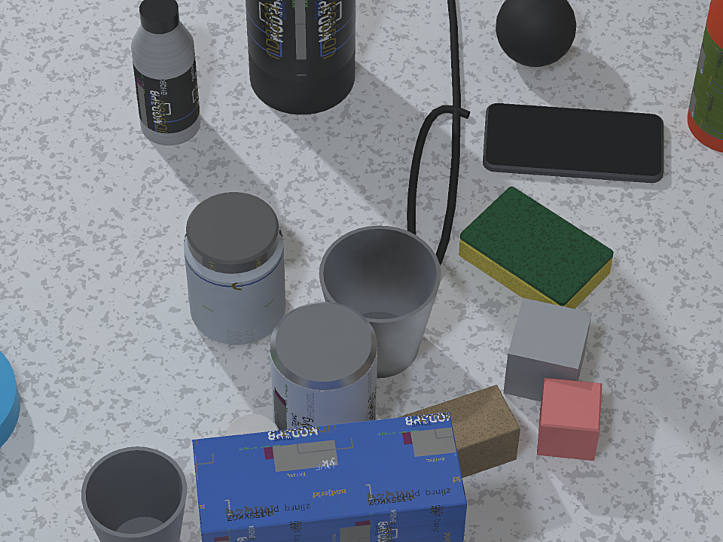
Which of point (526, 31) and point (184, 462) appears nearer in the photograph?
point (184, 462)

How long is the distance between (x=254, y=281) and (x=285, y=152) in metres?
0.207

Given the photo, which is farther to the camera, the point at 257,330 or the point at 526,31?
the point at 526,31

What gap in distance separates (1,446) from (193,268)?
0.190 meters

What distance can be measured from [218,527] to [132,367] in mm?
344

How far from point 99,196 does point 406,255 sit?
27.3 centimetres

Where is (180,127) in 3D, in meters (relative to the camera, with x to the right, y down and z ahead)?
(-0.145, -0.115, 1.619)

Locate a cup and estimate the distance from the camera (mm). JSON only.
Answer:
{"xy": [385, 287], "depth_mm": 1512}

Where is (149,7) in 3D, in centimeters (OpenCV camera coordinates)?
(-16.2, -20.1, 154.3)

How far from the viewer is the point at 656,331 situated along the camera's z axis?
152.6 cm

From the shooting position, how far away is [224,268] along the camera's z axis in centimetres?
143.8

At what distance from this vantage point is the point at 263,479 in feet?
3.932

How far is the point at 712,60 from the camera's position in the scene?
5.146ft

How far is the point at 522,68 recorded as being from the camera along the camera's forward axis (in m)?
1.688

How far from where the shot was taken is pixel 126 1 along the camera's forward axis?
1.731m

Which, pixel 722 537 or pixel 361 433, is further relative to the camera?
pixel 722 537

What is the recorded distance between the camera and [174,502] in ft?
4.550

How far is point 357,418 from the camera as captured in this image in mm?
1407
